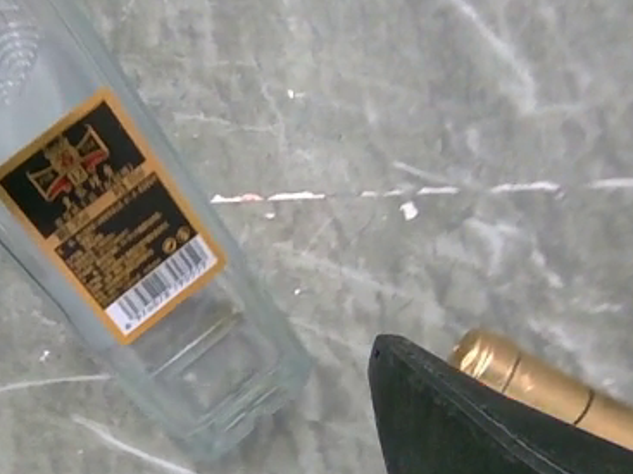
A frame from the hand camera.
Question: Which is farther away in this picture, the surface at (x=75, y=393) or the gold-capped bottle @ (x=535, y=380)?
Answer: surface at (x=75, y=393)

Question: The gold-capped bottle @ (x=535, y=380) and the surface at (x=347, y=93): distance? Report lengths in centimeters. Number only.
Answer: 15.6

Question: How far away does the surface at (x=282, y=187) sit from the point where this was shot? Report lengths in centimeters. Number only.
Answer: 34.4

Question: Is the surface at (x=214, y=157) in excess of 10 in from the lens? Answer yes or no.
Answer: yes

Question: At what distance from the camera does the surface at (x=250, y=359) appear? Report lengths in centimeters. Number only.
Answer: 27.5

